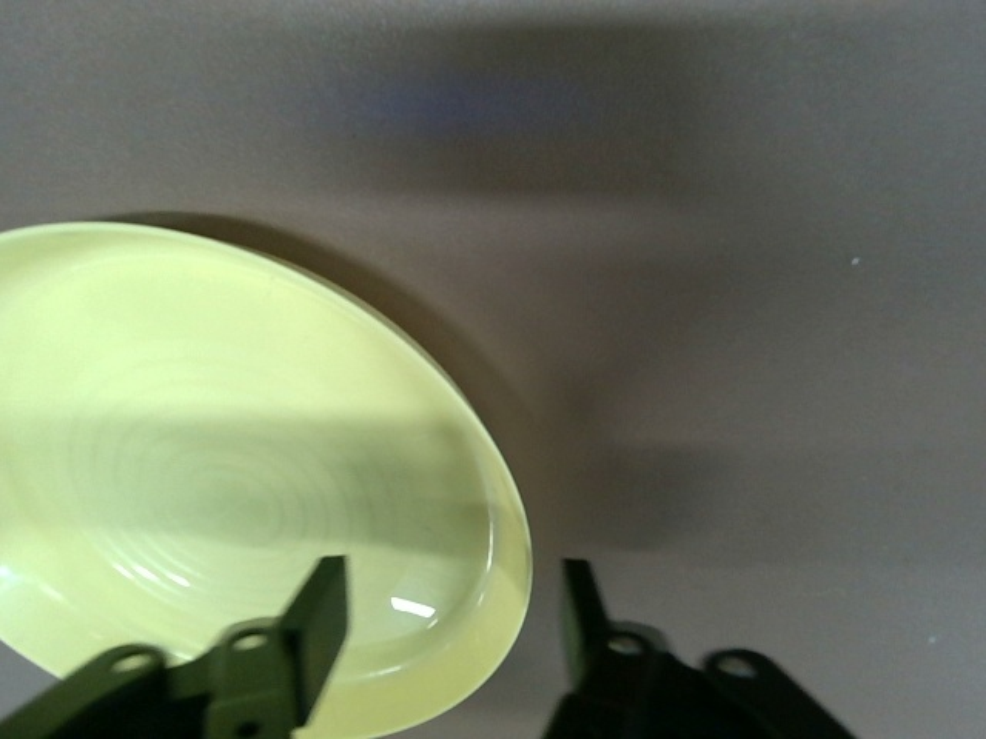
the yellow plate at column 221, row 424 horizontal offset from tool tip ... 6.4 cm left
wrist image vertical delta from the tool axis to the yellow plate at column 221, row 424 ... 4.5 cm up
